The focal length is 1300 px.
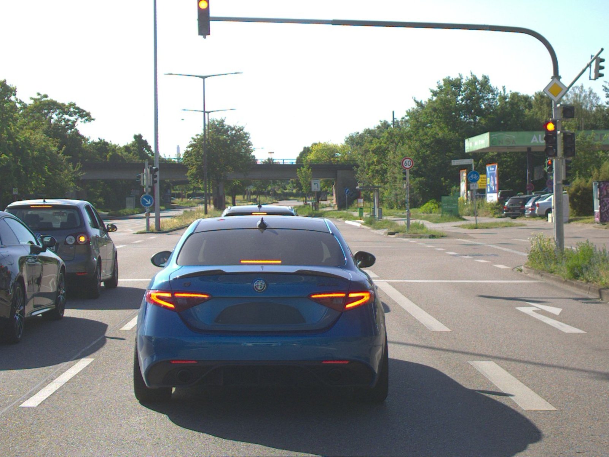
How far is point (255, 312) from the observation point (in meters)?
8.95

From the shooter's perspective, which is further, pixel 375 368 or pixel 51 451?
pixel 375 368

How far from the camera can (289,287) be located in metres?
9.05

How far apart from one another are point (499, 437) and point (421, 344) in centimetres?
570

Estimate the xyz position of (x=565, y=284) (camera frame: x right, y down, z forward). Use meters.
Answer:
(4.94, 1.06, 24.70)

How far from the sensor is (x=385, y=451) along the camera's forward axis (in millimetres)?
8258

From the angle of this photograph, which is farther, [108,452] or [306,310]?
[306,310]

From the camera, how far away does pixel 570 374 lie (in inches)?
471

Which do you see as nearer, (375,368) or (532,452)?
(532,452)

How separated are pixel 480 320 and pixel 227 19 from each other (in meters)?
13.7

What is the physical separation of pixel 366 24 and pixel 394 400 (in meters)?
20.2

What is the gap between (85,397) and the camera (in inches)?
405

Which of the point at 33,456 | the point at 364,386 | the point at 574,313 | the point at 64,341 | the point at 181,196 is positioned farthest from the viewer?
the point at 181,196

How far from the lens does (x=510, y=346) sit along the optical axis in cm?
1431

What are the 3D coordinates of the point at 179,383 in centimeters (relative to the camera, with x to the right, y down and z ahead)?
(-86, 107, 904)

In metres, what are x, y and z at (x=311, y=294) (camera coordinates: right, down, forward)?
(0.05, 0.46, 9.04)

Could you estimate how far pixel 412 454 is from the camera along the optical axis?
8.00 m

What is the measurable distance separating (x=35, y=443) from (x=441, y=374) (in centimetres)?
457

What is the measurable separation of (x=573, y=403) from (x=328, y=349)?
92.2 inches

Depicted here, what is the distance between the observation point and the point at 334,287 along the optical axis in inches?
358

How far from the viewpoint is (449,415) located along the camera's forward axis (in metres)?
9.51

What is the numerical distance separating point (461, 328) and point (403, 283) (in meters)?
8.45

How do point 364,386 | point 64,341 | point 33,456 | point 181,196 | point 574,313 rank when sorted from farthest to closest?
1. point 181,196
2. point 574,313
3. point 64,341
4. point 364,386
5. point 33,456
